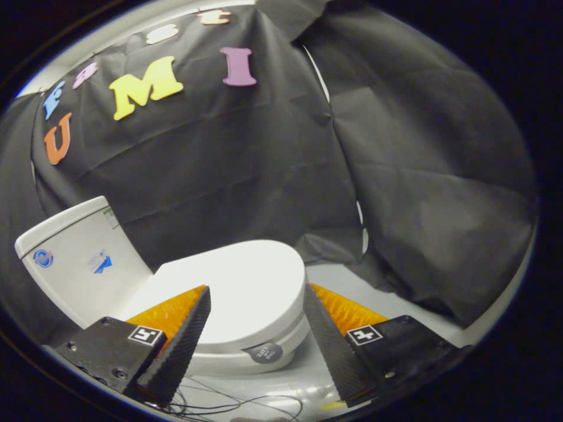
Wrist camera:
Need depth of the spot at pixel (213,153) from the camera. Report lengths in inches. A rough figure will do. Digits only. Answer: 33
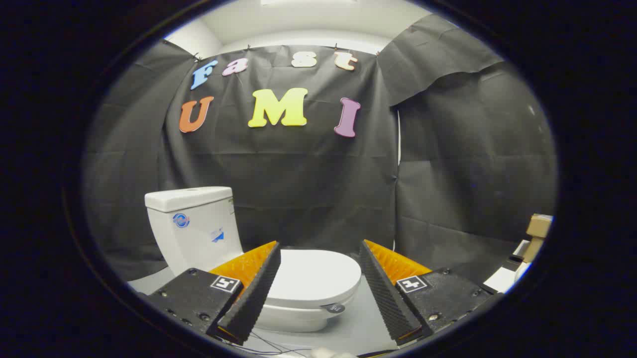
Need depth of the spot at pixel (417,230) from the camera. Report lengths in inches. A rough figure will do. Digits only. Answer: 29
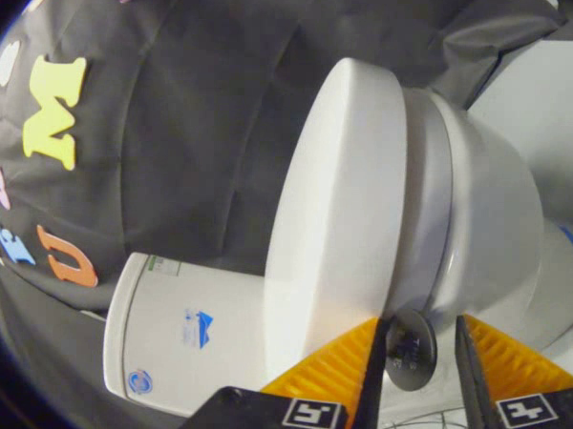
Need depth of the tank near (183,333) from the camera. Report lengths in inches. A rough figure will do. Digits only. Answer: 19
